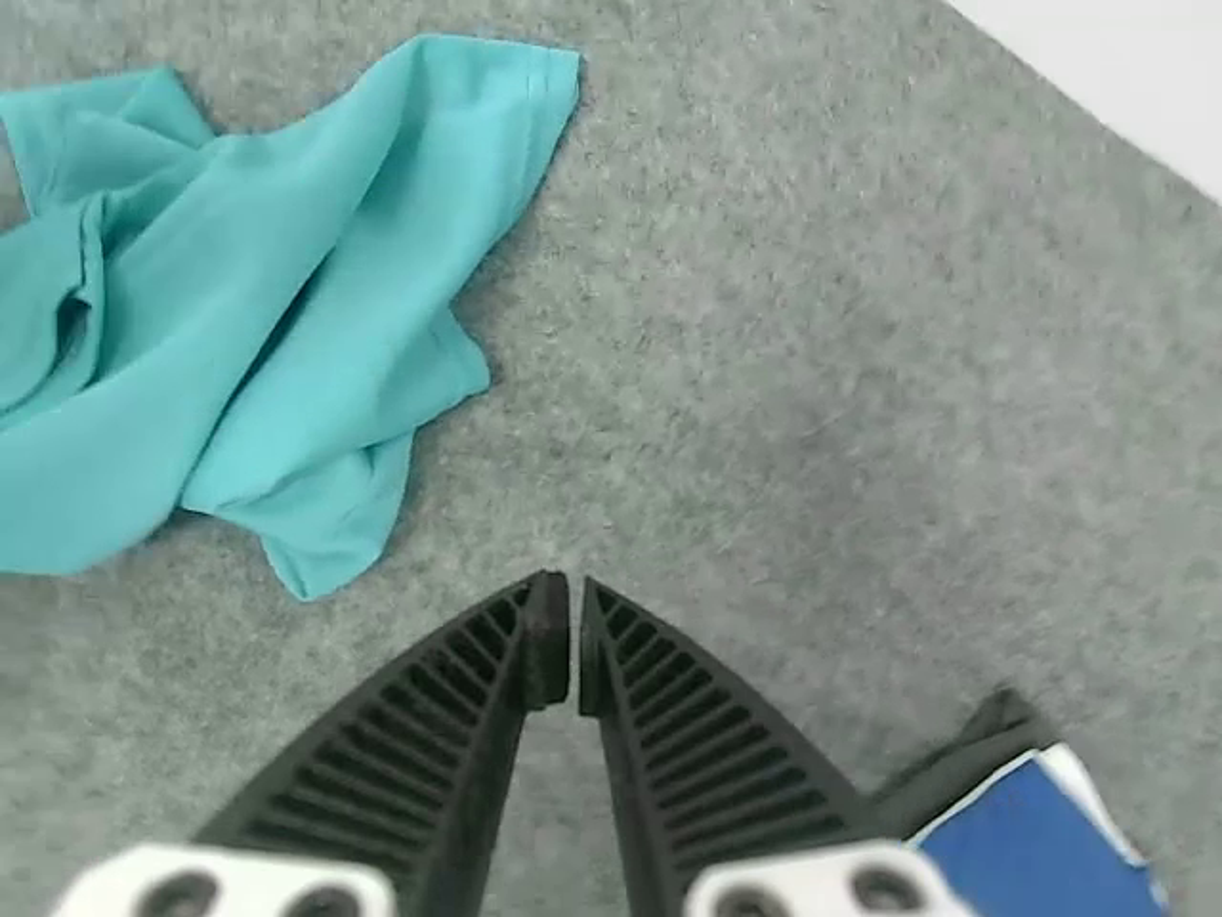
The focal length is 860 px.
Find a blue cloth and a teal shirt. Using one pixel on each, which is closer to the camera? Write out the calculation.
Blue cloth: at (1039, 841), depth ≈ 32.0 cm
Teal shirt: at (249, 342), depth ≈ 26.9 cm
Comparison: 26.9 < 32.0
Closer to the camera: teal shirt
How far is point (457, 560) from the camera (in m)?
0.307
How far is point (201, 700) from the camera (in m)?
0.280
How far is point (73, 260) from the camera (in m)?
0.269
